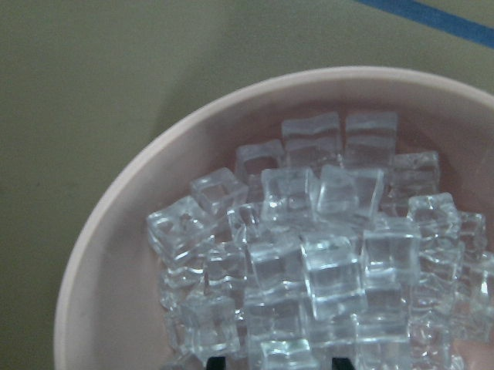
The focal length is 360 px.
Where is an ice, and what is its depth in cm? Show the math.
Location: (217, 190)
Endpoints: (199, 204), (237, 179)
Apparent span = √((237 − 199)² + (204 − 179)²) = 45 px
True span ≈ 2.1 cm
Distance from the camera = focal length × true span / apparent span = 360 × 2.1 / 45 = 16.8 cm
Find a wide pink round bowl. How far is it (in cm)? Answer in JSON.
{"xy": [109, 323], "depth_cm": 14.8}
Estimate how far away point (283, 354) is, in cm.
15.8
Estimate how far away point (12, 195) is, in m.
0.216
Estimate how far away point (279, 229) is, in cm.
15.3
